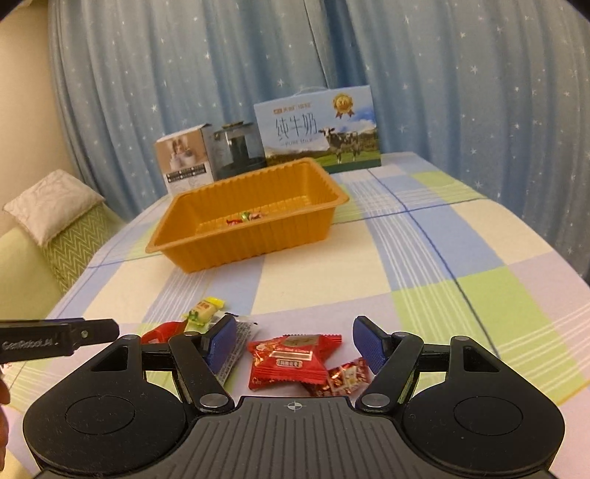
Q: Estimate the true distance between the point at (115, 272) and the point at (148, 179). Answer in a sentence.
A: I get 94.2 cm.
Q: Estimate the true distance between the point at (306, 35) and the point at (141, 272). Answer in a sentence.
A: I get 72.8 cm.
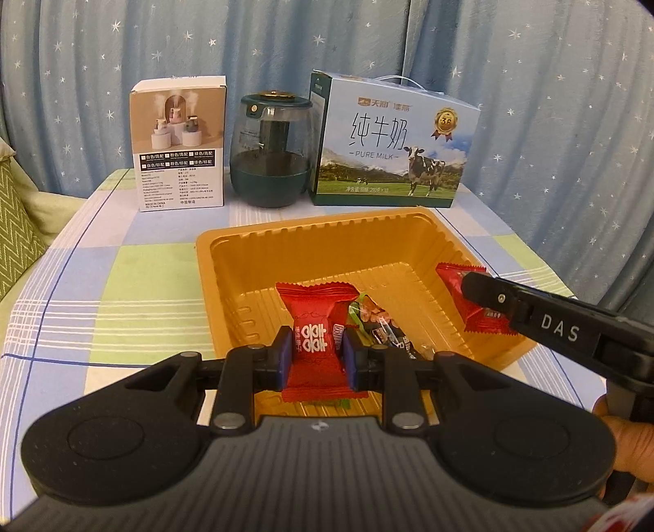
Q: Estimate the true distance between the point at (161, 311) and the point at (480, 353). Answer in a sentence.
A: I get 32.7 cm.
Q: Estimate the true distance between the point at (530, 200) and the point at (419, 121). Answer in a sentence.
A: I get 53.6 cm.
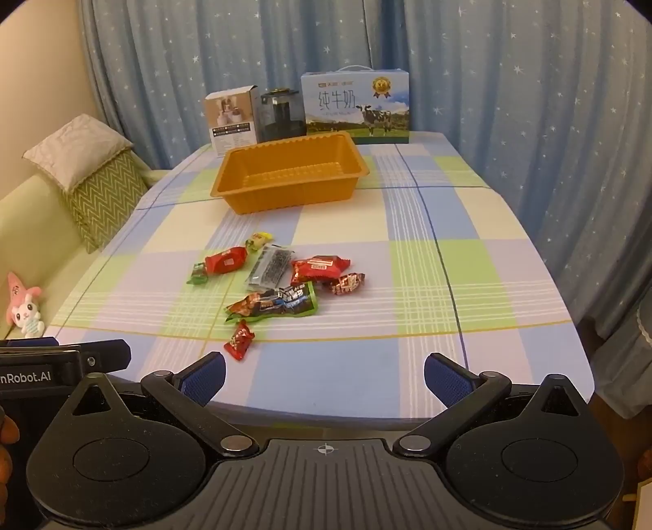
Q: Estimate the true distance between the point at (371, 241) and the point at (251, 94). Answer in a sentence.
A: I get 56.0 cm.
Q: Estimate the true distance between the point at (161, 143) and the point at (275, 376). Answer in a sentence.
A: I get 153.8 cm.
